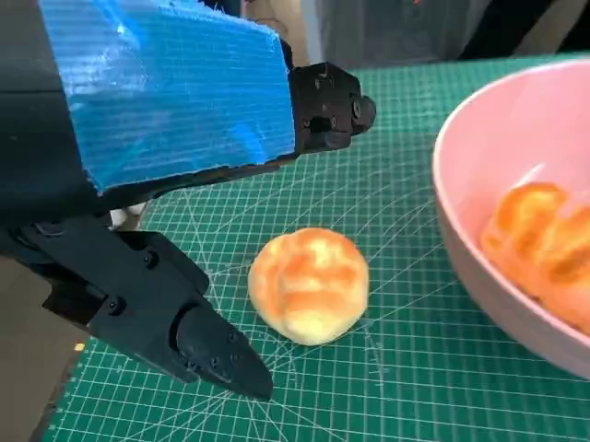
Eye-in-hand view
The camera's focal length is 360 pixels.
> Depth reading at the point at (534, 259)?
Looks like 201 mm.
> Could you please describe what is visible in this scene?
A black gripper with blue tape on one finger reaches over a green mat marked with grid lines. A golden-brown item that looks like a bun sits on the mat near the gripper. On the right is a pink bowl holding more items of similar appearance.
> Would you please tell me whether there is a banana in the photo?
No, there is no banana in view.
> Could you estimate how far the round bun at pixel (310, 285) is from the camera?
The depth is 208 mm.
